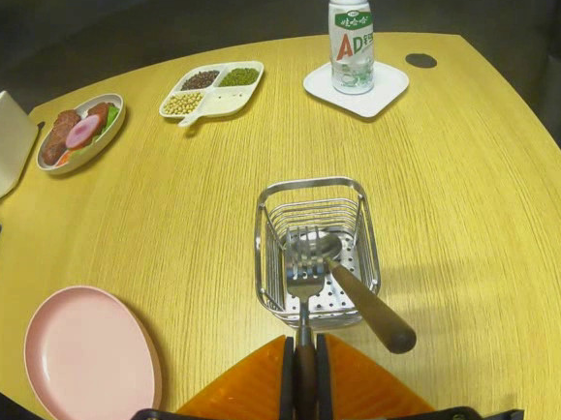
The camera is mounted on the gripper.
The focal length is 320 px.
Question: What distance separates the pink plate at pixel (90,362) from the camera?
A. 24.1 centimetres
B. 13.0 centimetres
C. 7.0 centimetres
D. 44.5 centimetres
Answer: A. 24.1 centimetres

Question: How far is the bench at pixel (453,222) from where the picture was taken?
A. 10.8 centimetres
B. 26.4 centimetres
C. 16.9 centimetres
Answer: B. 26.4 centimetres

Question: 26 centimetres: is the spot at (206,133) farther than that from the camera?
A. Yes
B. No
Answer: A. Yes

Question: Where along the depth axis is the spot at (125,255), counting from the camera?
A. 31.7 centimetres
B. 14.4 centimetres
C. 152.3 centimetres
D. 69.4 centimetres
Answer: A. 31.7 centimetres

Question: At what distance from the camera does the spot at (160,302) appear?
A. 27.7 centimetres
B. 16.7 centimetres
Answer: A. 27.7 centimetres

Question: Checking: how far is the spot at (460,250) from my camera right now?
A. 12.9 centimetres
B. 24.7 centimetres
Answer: B. 24.7 centimetres

